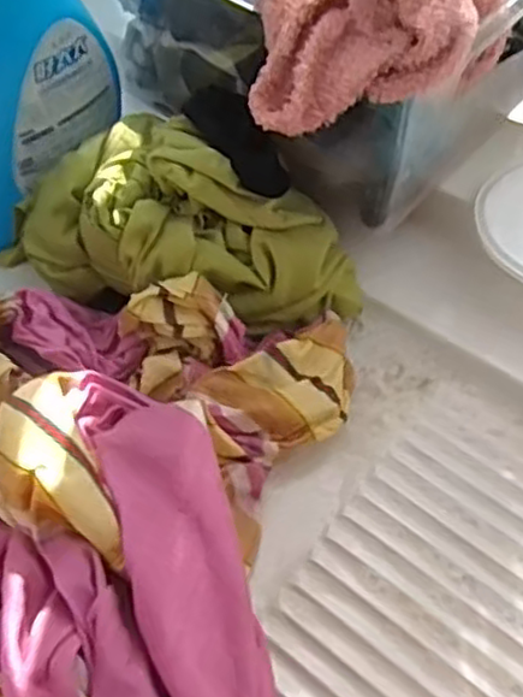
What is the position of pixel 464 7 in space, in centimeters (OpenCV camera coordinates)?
(10.9, -18.4, 43.9)

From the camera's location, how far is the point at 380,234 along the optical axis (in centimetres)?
57.8

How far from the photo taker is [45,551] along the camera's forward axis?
437 mm

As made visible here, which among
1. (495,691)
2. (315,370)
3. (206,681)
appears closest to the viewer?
(206,681)

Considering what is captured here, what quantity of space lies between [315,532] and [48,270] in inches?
10.39

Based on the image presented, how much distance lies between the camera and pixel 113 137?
1.947 feet

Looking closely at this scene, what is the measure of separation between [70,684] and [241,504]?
15.6 cm

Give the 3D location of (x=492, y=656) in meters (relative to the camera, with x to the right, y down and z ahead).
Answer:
(0.125, 0.167, 0.479)

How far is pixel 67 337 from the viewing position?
549 mm

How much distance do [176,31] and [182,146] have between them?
0.127 m

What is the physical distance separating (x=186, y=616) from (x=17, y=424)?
0.131m

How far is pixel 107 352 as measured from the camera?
56.3 centimetres

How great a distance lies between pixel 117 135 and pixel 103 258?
9.6 centimetres

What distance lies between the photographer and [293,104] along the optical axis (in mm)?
449

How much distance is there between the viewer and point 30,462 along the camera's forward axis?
0.428m

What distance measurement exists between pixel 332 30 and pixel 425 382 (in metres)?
0.251

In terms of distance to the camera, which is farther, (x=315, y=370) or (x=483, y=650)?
(x=315, y=370)

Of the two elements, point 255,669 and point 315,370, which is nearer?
point 255,669

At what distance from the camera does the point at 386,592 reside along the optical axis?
0.494m

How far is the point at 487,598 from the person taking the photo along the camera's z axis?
1.632ft

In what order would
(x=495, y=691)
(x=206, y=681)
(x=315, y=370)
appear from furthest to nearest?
(x=315, y=370), (x=495, y=691), (x=206, y=681)

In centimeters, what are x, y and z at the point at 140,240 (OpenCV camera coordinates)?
(-8.3, -7.4, 54.9)

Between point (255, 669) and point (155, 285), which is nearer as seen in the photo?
point (255, 669)
